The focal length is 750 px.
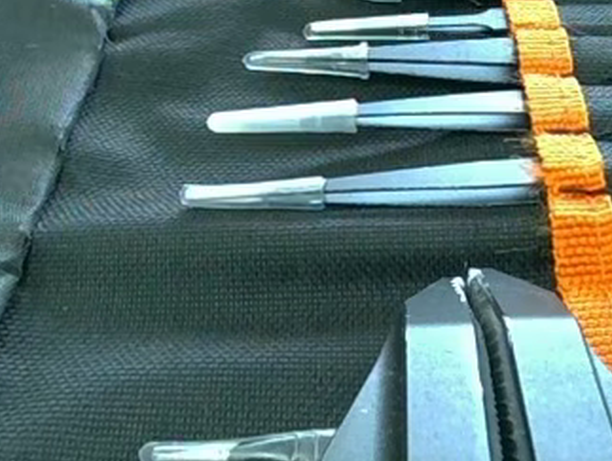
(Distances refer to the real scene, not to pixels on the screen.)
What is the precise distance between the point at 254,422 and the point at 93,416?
0.070ft

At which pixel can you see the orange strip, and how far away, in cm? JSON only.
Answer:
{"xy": [548, 120], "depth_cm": 12.2}

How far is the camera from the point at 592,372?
0.07 m

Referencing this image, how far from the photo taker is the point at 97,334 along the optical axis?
11.4 centimetres

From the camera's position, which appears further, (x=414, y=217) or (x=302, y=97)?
(x=302, y=97)

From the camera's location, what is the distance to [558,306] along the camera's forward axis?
86 mm

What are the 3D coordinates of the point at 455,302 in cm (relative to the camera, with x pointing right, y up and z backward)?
(1.8, -0.9, -8.8)

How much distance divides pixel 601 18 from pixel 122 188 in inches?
3.83

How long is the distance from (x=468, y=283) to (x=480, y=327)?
0.050ft

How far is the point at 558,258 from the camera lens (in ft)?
0.35

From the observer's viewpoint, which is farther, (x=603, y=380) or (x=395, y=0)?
(x=395, y=0)

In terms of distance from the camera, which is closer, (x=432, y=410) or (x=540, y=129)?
(x=432, y=410)

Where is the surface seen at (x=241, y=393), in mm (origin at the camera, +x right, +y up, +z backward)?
(-8, -22, -101)

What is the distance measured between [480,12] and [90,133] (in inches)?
3.21

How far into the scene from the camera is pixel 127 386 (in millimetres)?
104

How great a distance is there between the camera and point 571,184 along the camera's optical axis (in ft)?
0.37

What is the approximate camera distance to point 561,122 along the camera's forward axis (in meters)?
0.12

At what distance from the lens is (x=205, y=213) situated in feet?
0.40
